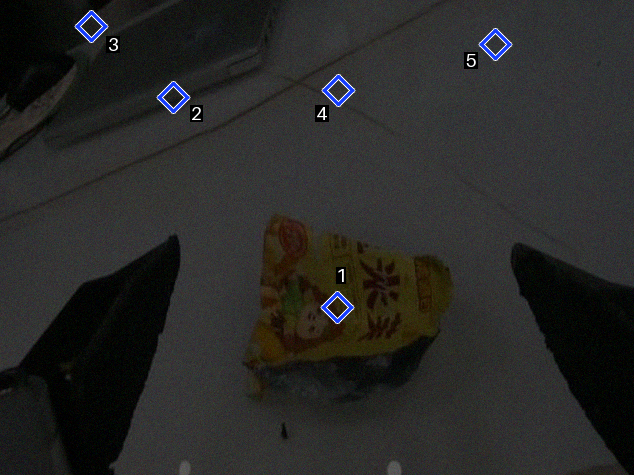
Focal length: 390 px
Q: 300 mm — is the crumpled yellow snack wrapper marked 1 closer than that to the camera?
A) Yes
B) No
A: A)
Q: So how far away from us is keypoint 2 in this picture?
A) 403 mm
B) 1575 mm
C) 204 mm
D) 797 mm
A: A)
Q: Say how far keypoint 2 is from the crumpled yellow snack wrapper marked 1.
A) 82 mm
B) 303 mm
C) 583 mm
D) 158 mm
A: B)
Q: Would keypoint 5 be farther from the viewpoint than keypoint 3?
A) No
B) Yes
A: A)
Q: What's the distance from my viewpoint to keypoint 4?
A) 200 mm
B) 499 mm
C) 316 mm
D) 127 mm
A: C)
